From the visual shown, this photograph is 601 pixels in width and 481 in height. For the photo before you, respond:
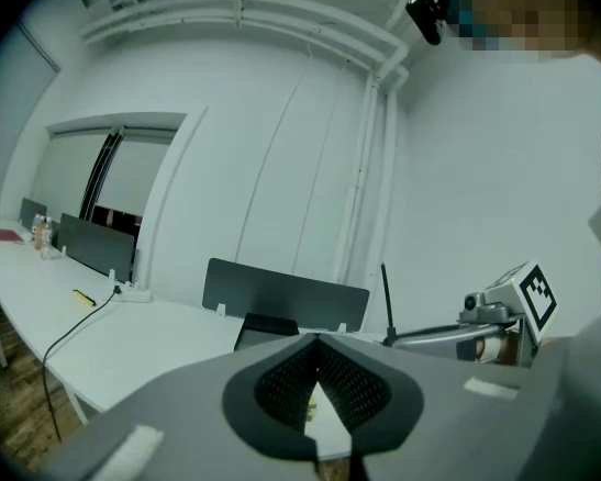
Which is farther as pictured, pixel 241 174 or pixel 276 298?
pixel 241 174

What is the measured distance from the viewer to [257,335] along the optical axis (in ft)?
1.64

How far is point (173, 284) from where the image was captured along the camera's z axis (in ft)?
2.51

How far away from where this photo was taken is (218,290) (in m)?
0.70

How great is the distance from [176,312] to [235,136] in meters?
0.97

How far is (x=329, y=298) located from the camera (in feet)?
2.57

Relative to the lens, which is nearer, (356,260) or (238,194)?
(238,194)

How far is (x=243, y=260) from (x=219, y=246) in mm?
147

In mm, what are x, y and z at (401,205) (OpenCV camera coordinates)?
(713, -257, 1047)

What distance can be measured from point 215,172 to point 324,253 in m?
0.76

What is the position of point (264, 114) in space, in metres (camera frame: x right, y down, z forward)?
(-0.242, -0.803, 0.924)

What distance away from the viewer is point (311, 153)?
0.96 m

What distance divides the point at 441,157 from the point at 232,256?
144.1 centimetres

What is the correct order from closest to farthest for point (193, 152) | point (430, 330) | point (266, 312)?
point (430, 330) → point (266, 312) → point (193, 152)

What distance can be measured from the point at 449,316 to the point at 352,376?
896mm

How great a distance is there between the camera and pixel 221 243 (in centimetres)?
83.2

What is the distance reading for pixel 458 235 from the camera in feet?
2.10

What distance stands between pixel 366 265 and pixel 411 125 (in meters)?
1.39

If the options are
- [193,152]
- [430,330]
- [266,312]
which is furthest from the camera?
[193,152]

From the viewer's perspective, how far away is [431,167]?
0.90m

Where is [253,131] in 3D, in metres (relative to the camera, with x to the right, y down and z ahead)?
(-0.293, -0.663, 0.905)

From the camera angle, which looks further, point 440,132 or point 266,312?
point 440,132

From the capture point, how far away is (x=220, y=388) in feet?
0.14
